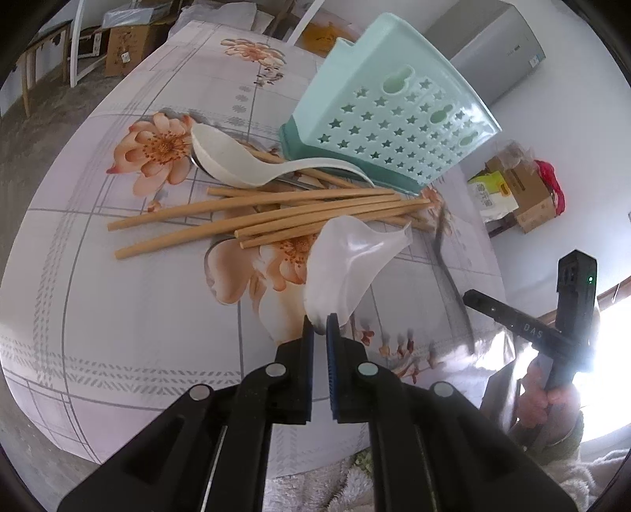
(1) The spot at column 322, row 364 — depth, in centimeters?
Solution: 13.2 centimeters
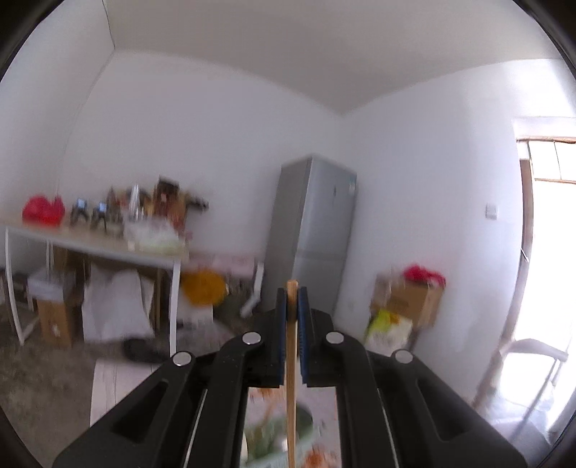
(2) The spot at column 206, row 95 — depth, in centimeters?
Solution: 191.7 centimeters
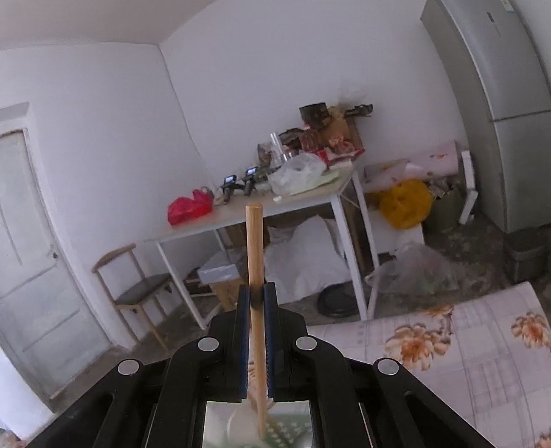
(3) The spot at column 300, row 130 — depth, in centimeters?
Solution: 202.9 centimeters
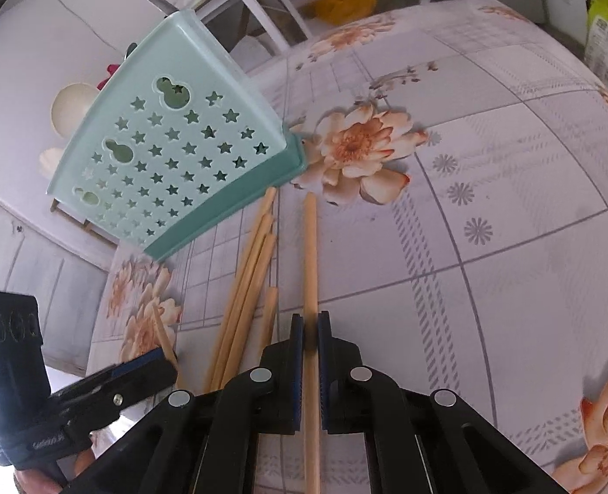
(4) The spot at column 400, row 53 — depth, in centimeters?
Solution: 21.8 centimeters
